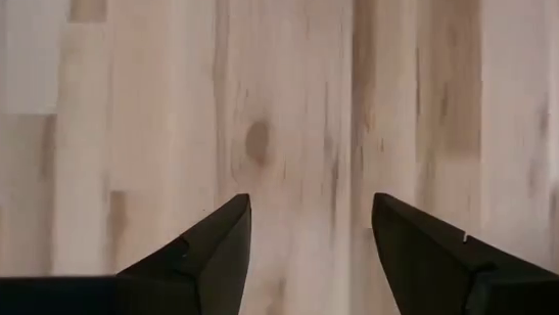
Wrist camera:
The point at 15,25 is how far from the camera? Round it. The point at 15,25 lies at roughly 0.25 m from the camera.
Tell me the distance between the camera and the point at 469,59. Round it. Along the camera's viewing axis, the point at 469,59 is 0.22 m out.
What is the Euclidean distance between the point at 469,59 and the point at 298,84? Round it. The direct distance between the point at 469,59 and the point at 298,84 works out to 0.12 m.
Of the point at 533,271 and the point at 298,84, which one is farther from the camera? From the camera's viewpoint, the farther of the point at 298,84 and the point at 533,271 is the point at 298,84.
